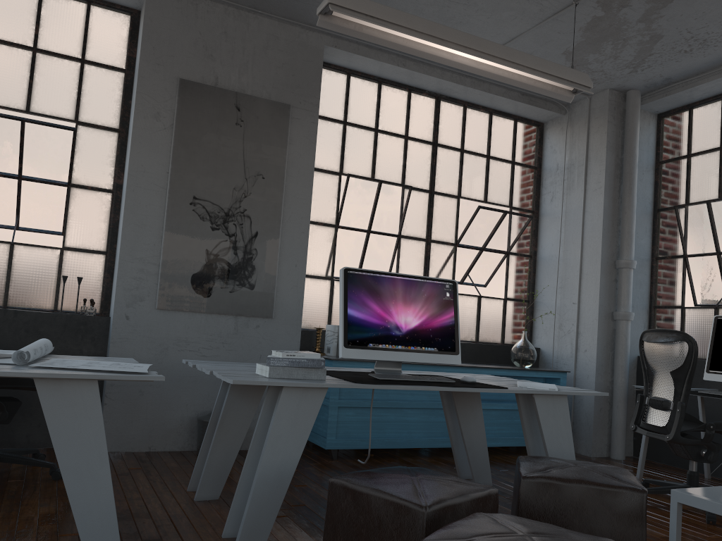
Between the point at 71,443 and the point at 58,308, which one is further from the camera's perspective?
the point at 58,308

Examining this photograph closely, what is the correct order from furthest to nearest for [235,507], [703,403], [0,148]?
[703,403] > [0,148] > [235,507]

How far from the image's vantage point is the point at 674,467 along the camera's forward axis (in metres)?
5.18

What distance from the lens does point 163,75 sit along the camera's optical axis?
4399mm

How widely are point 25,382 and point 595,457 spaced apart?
4.43 metres

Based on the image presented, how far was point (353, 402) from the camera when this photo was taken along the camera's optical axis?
4.50 metres

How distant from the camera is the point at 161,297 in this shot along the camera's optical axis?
14.2 feet

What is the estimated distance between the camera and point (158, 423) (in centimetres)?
431

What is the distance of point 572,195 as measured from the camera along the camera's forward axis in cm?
588

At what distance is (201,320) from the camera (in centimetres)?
446

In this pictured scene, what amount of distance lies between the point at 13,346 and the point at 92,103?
1.79 meters

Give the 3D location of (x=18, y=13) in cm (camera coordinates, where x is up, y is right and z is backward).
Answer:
(189, -235, -429)

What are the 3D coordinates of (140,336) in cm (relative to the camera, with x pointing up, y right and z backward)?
(-33, -151, -428)

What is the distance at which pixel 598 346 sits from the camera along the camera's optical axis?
5444 millimetres

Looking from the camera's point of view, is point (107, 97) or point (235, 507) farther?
point (107, 97)

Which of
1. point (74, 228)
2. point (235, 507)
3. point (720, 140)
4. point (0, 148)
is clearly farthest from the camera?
point (720, 140)

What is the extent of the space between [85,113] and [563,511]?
4.03 meters

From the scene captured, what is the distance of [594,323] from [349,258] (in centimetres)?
222

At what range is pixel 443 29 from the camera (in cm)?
355

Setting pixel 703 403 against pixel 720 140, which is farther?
pixel 720 140

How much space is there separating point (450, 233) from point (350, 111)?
56.4 inches

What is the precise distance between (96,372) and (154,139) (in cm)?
248

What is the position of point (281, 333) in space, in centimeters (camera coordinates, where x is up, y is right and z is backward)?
(-35, -60, -473)
